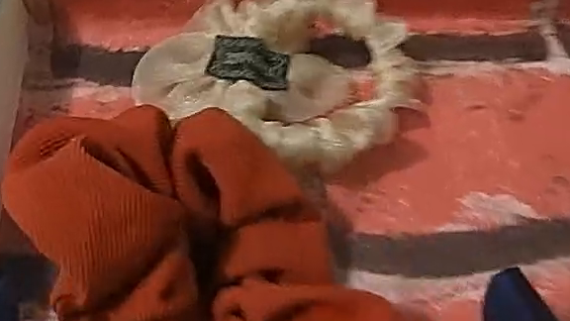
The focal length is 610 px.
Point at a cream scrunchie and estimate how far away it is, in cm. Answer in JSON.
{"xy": [332, 131], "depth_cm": 17.2}
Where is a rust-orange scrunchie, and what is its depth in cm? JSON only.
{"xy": [183, 239], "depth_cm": 13.5}
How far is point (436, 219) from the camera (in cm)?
17.8
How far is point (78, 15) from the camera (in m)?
0.22
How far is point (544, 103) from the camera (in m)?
0.21
